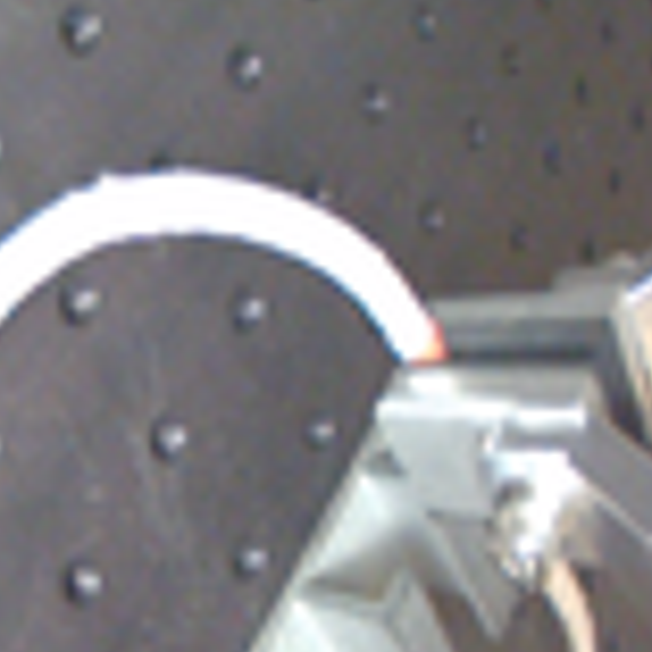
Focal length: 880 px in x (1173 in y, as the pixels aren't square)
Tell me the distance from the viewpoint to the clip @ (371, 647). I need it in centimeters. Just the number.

15.4

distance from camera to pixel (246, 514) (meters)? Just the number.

0.158

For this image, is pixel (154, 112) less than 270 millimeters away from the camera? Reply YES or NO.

YES

